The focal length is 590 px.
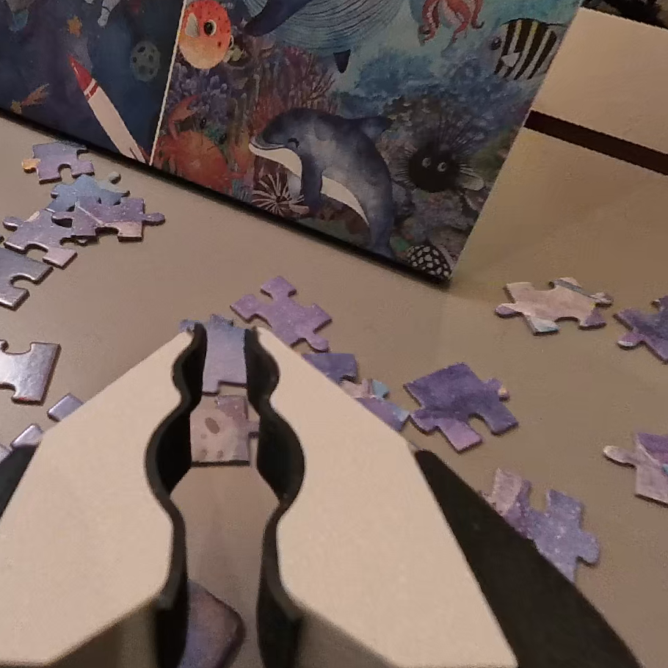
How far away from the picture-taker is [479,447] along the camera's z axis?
21.5 centimetres

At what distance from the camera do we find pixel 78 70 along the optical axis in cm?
28.6

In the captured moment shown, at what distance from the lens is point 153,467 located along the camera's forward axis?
86 millimetres

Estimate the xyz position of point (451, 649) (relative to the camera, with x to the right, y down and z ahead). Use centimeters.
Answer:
(1.2, 3.5, 6.6)

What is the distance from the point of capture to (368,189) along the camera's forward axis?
0.26 metres

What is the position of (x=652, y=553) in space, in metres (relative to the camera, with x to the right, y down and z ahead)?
(0.095, 0.069, 0.199)

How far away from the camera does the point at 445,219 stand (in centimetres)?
25.6

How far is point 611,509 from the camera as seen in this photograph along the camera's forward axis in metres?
0.21

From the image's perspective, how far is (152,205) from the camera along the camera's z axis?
0.28 m

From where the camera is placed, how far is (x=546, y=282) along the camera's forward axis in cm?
27.7

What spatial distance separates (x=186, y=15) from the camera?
266 millimetres
